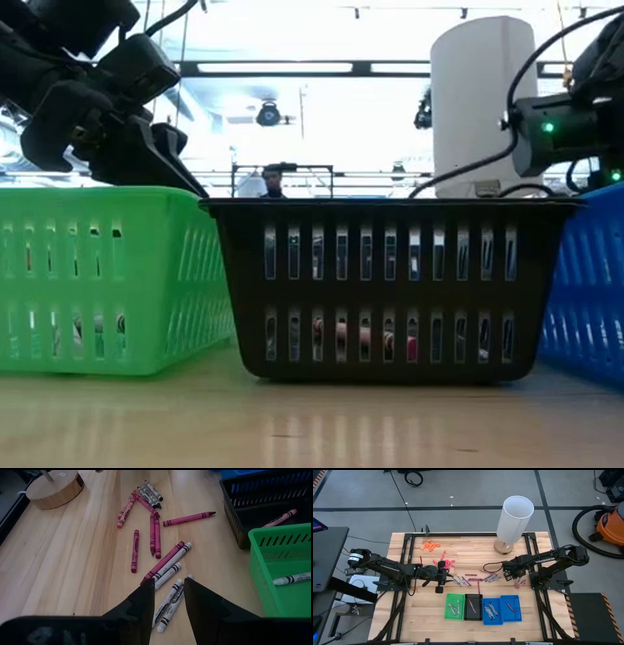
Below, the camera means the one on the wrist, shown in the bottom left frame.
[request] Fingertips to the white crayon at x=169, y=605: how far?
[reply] approx. 9.7 centimetres
